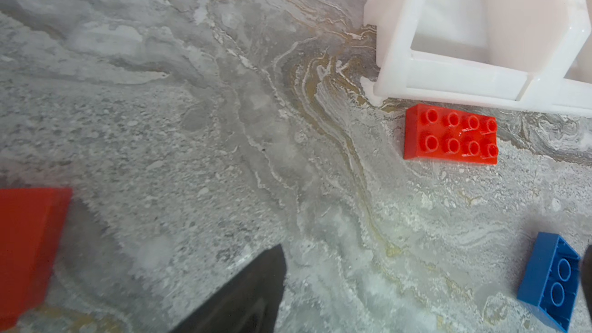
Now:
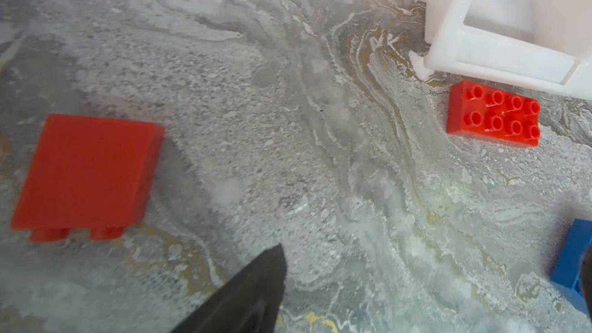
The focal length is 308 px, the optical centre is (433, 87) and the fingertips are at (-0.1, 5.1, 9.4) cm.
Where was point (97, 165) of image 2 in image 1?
out of view
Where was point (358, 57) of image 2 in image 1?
[305, 88]
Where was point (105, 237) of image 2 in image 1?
out of view
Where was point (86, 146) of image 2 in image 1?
out of view
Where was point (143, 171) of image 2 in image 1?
[43, 244]
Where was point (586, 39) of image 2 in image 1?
[537, 55]
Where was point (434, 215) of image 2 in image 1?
[394, 247]
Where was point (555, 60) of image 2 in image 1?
[508, 77]
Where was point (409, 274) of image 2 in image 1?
[368, 314]
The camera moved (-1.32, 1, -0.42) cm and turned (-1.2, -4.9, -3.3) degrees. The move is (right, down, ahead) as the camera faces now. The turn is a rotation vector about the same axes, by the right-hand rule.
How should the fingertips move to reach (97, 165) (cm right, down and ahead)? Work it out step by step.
In image 1: out of view, so can't triangulate
Depth ≈ 12.0 cm
Right of the camera ≈ -13.2 cm
Down from the camera ≈ 2.8 cm
From the fingertips = (right, down, depth) - fingertips = (-13.2, 2.8, 12.0) - (-0.1, 5.1, 9.4) = (-13.1, -2.3, 2.6) cm
Between the fingers? no
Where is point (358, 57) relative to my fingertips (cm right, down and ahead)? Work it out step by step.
In image 1: (305, 88)
Lens distortion: small
Corrected for the turn = (305, 88) rotated by (1.2, 4.9, 3.3) degrees = (335, 75)
Shift in x = 335 - 358 = -23 px
Pixels from centre = 335 - 433 = -98 px
Depth = (focal length · move right - pixels from centre · move ahead) / shift = (308 · (-1.32) - (-98) · (-0.42)) / (-23) = (-406.56 - 41.16) / (-23) = -447.72 / (-23) = 19.5 cm
Right of the camera = (x - centre x) · depth / focal length = (358 - 433) · 19.5 / 308 = -4.7 cm
Down from the camera = (y - centre y) · depth / focal length = (57 - 87) · 19.5 / 308 = -1.9 cm
From the fingertips = (right, down, depth) - fingertips = (-4.7, -1.9, 19.5) - (-0.1, 5.1, 9.4) = (-4.6, -7.0, 10.1) cm
Between the fingers? no
